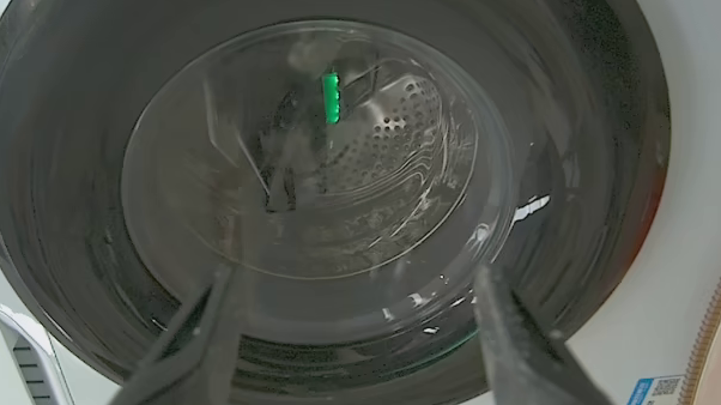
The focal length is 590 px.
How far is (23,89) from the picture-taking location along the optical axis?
35.3 cm

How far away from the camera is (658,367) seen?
646 millimetres

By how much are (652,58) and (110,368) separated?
49.4cm

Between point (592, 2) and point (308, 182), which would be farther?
point (308, 182)

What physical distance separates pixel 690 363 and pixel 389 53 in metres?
0.429

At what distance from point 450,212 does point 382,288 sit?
0.105 m

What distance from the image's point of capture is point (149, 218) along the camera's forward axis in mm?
469

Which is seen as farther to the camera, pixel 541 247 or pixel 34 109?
pixel 541 247

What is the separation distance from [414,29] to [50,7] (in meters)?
0.215

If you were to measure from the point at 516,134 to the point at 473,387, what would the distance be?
0.847 feet

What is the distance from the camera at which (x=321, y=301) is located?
566mm

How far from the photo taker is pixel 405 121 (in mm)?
472

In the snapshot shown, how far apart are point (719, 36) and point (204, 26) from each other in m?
0.390

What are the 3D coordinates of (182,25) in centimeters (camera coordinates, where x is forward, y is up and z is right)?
(36.3, 10.7, -10.8)

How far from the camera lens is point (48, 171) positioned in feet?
1.296

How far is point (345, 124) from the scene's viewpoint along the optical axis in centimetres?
47.5

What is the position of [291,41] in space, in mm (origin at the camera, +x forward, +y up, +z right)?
(393, 105, -46)

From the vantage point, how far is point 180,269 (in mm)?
509

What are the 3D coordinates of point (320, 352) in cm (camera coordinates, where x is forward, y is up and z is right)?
(56.7, -14.7, -4.0)

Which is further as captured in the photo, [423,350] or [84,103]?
[423,350]

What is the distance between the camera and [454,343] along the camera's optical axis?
553mm
